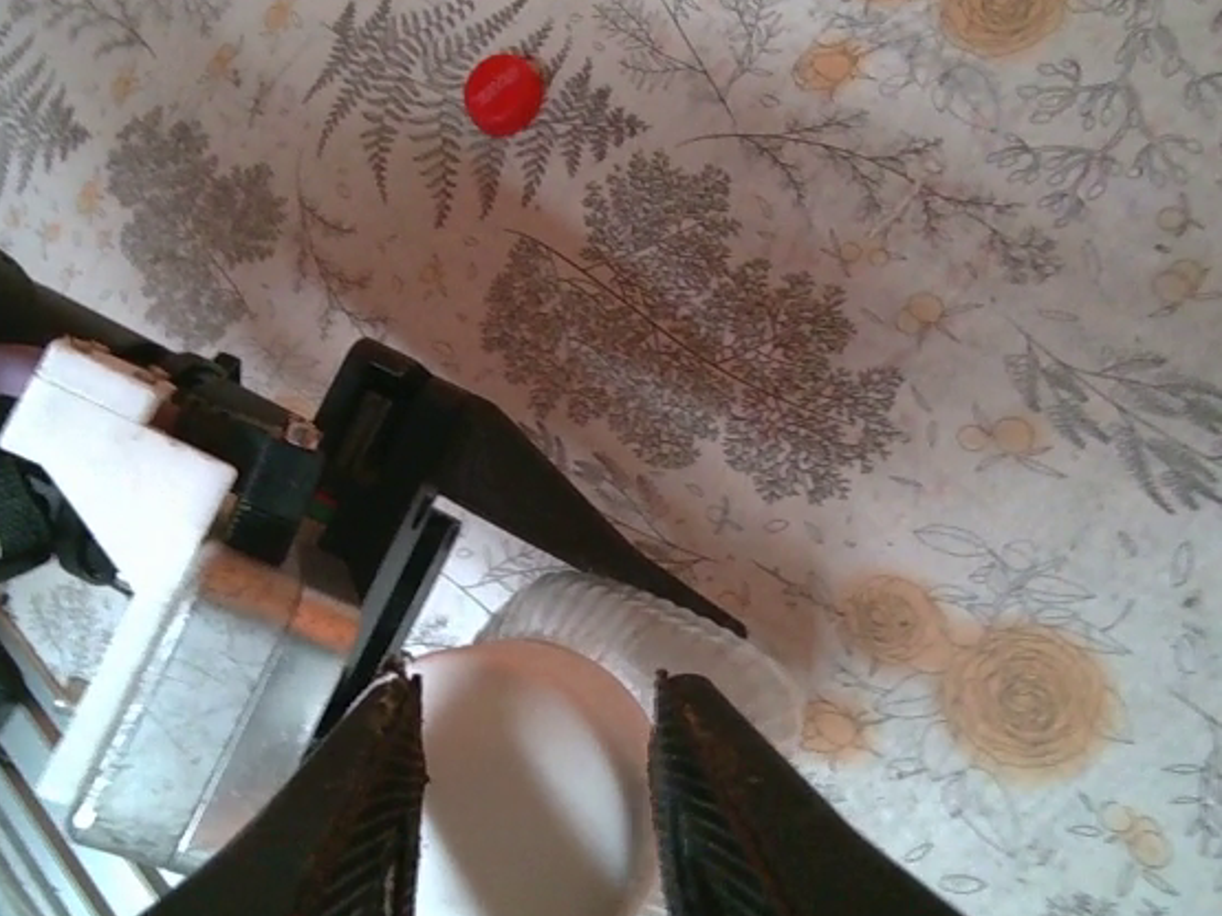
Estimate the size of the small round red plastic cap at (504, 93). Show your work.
Actual span ≈ 2.9 cm
Edges: (504, 56), (504, 135)
Apparent span = 135 - 56 = 79 px
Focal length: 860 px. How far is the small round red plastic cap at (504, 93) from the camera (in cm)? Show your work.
Distance from the camera = focal length * actual span / apparent span = 860 * 2.9 / 79 = 31.6 cm
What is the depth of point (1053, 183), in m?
0.264
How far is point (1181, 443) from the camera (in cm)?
24.3
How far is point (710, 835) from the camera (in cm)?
7.0
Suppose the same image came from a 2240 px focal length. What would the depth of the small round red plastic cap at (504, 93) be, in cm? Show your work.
Distance from the camera = focal length * actual span / apparent span = 2240 * 2.9 / 79 = 82.2 cm
